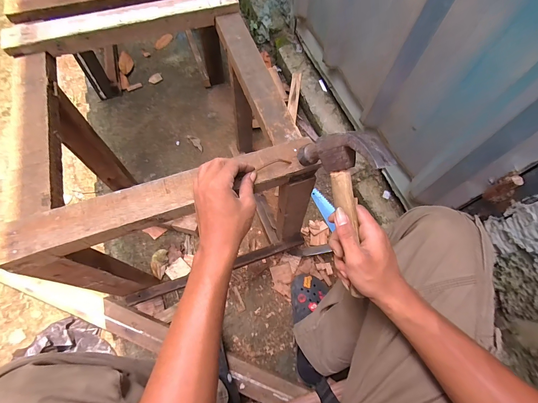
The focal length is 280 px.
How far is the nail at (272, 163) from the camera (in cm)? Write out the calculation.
Endpoints: (254, 169), (291, 161)
True span ≈ 5.7 cm
Span in the image = sqrt((291 - 254)^2 + (169 - 161)^2) = 38 px
Distance from the camera = focal length * true span / span in the image = 280 * 5.7 / 38 = 42.0 cm
